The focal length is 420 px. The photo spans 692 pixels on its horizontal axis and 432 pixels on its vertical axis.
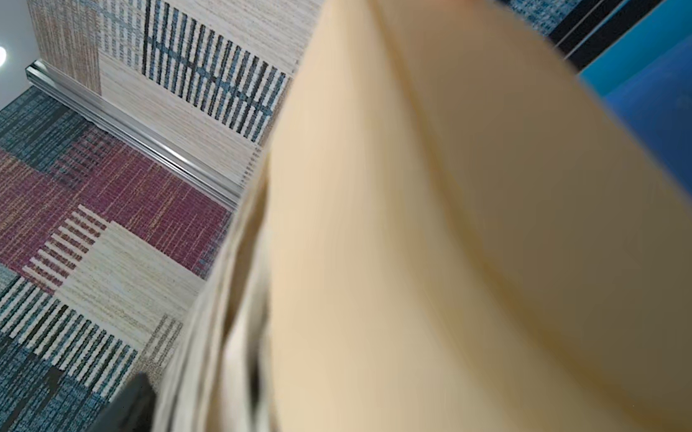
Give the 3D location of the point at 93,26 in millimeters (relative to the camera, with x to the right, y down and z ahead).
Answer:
(-386, -269, 561)

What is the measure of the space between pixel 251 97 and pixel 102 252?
0.346 meters

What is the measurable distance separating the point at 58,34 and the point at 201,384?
2.463ft

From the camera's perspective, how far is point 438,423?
0.078m

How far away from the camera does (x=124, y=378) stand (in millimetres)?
602

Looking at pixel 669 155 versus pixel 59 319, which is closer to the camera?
pixel 669 155

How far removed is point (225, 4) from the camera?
0.476m

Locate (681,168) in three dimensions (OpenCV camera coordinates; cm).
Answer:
(18.4, -2.7, 26.7)

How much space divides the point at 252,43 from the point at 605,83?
0.380m

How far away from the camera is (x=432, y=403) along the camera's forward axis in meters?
0.079

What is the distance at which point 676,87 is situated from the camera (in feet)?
0.807

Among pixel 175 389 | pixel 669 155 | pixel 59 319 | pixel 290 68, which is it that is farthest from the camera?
pixel 59 319

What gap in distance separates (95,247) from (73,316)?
0.104 m

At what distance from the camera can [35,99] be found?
670mm

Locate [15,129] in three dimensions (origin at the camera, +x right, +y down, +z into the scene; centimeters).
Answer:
(-57.5, -13.8, 63.6)

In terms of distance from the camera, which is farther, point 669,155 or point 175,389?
point 669,155

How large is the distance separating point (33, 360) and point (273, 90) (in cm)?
48.8

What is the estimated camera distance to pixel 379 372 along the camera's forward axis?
81 mm

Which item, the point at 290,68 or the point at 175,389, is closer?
the point at 175,389

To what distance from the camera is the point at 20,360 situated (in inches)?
21.29

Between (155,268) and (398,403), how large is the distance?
67.9cm

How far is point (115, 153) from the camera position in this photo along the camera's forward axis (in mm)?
709

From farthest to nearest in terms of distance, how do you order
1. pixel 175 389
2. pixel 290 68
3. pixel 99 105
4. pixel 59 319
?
pixel 99 105 > pixel 59 319 > pixel 290 68 > pixel 175 389
